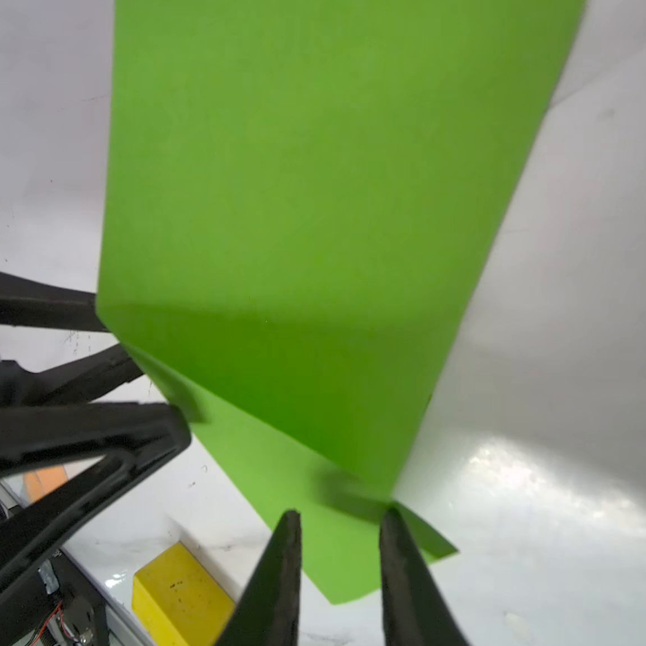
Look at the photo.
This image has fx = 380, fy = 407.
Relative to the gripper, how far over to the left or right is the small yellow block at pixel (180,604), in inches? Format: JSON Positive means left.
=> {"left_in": 3.3}
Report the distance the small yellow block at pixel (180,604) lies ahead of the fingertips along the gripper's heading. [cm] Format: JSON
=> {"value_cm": 5.6}
